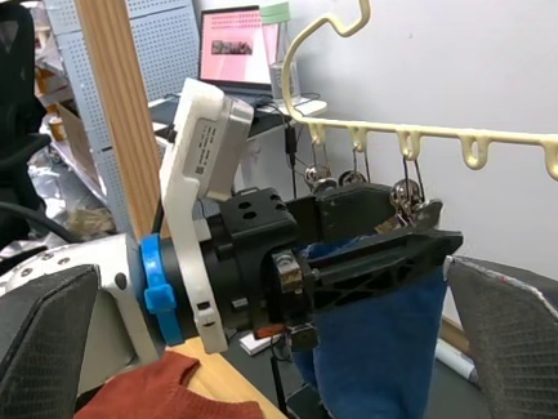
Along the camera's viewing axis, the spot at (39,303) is 76 millimeters out.
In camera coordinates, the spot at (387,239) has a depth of 217 millimeters.
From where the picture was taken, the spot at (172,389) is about 425 millimeters away.
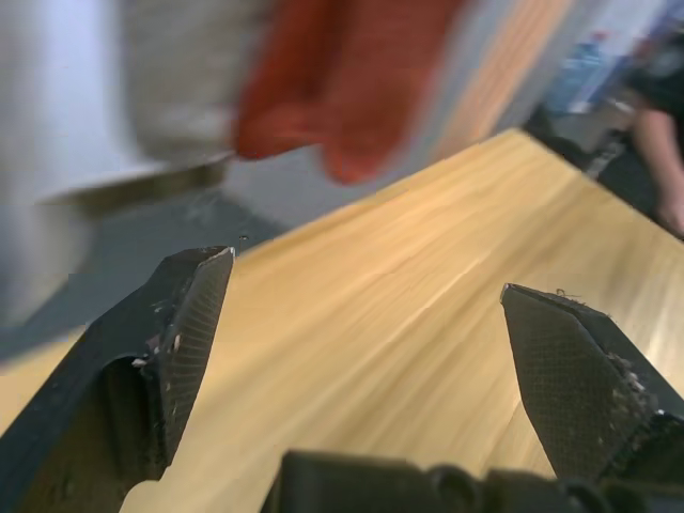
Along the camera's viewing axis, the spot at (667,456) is 61 millimeters out.
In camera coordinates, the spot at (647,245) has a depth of 423 millimeters.
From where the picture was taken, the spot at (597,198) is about 449 millimeters away.
